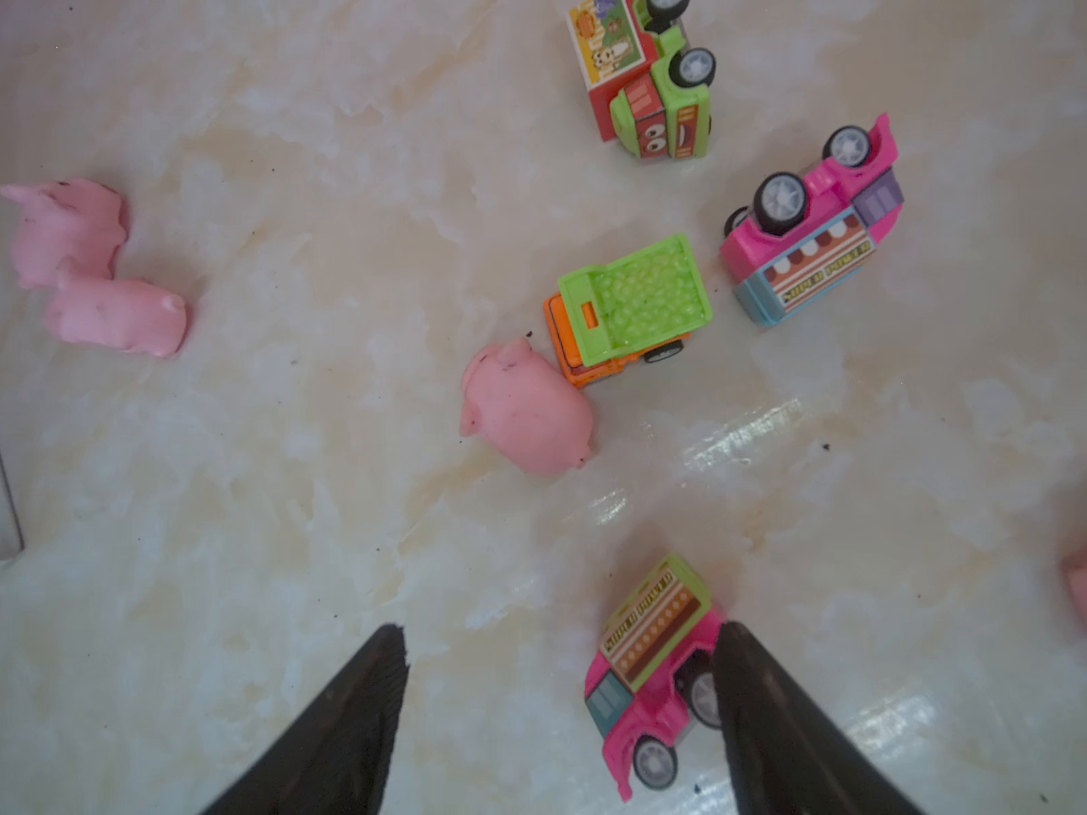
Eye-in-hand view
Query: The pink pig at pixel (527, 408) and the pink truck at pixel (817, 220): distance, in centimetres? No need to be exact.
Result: 9 cm
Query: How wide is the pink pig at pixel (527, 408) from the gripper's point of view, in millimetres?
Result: 29 mm
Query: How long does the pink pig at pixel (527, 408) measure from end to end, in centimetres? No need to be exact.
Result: 4 cm
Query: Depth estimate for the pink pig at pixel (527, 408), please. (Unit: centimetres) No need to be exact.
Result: 13 cm
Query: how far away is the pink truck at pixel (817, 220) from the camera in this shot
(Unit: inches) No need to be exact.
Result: 5 in
